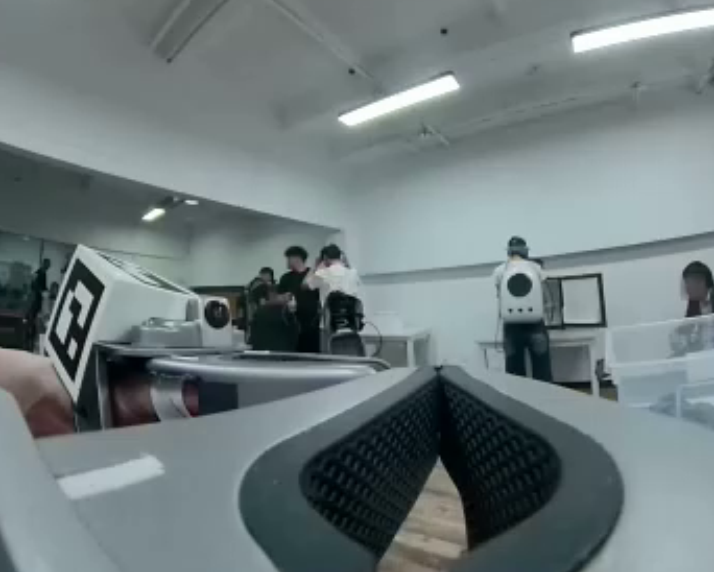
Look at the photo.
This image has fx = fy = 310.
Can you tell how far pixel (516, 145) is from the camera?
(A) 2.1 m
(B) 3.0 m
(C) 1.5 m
(B) 3.0 m

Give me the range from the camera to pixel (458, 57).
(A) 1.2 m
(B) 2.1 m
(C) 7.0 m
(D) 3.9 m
(B) 2.1 m

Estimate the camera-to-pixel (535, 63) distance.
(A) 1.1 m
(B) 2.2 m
(B) 2.2 m

